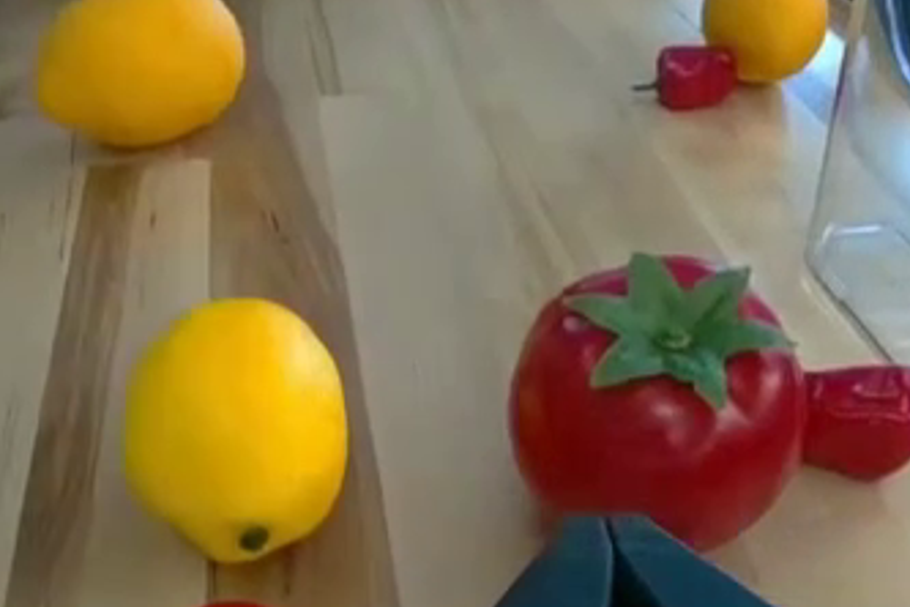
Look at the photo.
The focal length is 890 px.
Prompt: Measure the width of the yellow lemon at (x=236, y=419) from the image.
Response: 4.8 centimetres

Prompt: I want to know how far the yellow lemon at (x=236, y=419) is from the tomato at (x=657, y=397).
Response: 9.1 centimetres

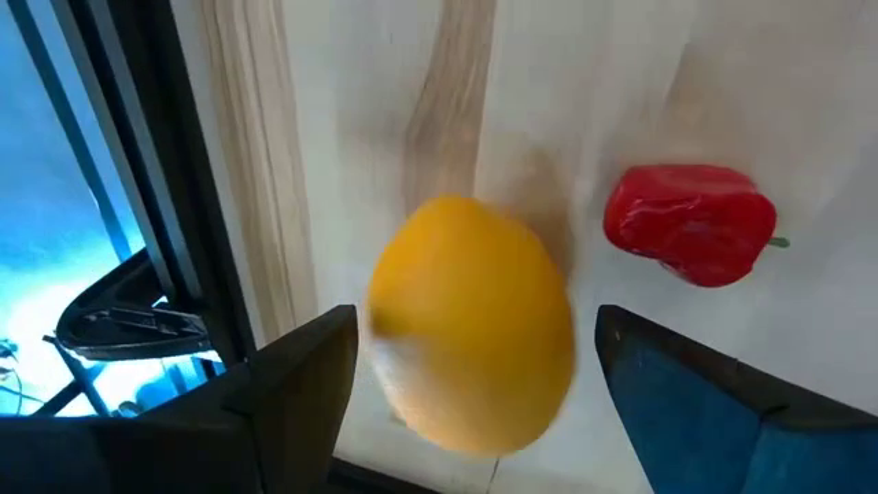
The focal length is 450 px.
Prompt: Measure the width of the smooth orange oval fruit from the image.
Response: 4.6 centimetres

